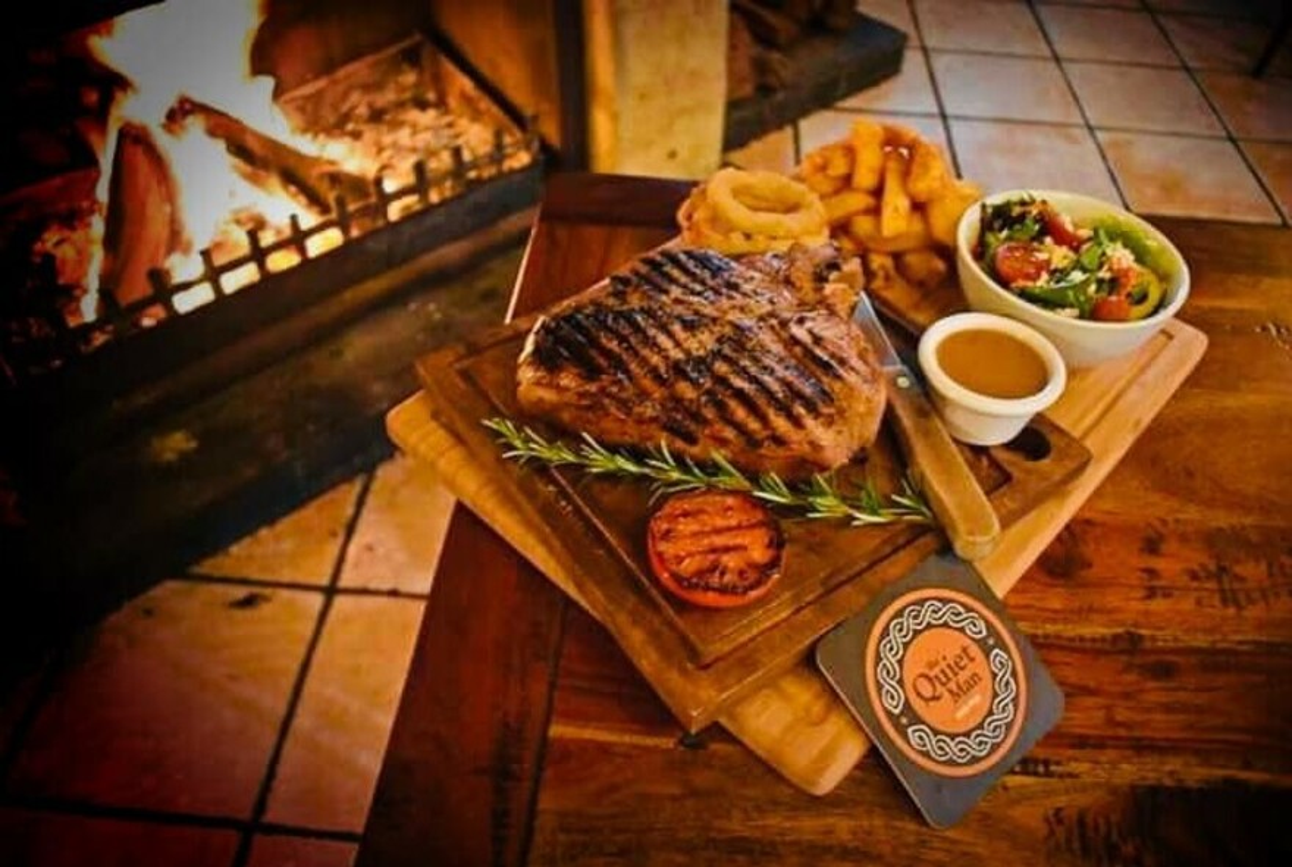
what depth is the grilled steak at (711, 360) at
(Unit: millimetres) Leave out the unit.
700

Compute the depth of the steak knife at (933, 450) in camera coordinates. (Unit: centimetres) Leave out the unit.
68.8

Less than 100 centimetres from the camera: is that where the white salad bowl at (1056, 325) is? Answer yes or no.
yes

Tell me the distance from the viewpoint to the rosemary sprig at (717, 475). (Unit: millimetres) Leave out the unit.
677

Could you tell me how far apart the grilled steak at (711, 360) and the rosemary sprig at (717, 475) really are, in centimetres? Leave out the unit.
5.9

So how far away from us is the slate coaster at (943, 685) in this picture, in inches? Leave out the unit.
25.0

